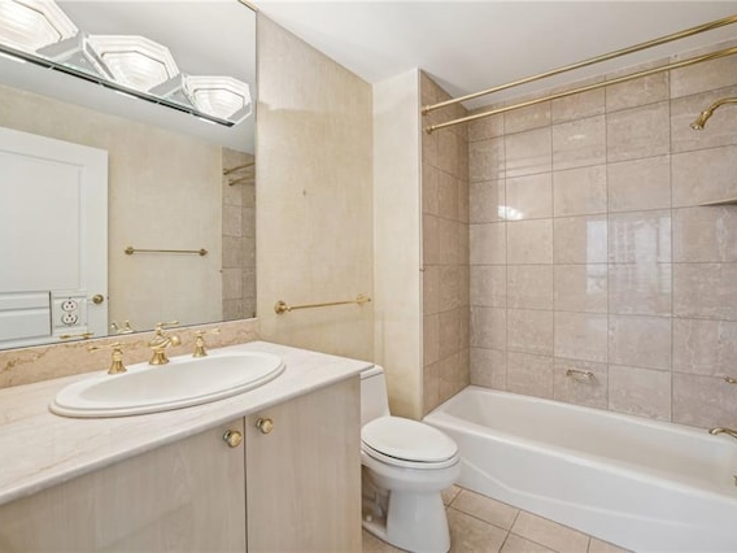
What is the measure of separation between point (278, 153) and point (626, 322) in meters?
2.14

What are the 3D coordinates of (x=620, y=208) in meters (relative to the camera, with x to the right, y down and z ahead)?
(1.47, -0.40, 2.08)

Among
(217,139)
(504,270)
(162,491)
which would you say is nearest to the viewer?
(162,491)

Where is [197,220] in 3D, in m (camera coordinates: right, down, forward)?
(-0.67, -0.22, 1.40)

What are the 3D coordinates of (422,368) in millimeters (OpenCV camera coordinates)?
(318, 540, 2093)

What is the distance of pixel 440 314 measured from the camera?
2.26 m

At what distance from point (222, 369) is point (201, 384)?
0.26 ft

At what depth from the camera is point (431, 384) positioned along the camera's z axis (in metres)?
2.17

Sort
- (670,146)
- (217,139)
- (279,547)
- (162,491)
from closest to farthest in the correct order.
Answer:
(162,491)
(279,547)
(217,139)
(670,146)

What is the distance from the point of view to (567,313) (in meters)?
2.25

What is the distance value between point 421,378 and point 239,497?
1.40m

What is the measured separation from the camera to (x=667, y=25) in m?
1.69

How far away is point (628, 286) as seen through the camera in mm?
2060

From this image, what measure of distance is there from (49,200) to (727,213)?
113 inches

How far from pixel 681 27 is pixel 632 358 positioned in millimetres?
1708

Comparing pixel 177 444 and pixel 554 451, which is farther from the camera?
pixel 554 451

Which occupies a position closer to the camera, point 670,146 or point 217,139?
point 217,139

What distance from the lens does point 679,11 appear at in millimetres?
1597

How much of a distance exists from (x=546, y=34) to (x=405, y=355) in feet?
6.02

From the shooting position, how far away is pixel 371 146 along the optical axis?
2.24 metres

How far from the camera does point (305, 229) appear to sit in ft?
5.90

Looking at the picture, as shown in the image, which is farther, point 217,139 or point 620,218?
point 620,218

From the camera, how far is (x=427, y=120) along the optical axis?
84.7 inches
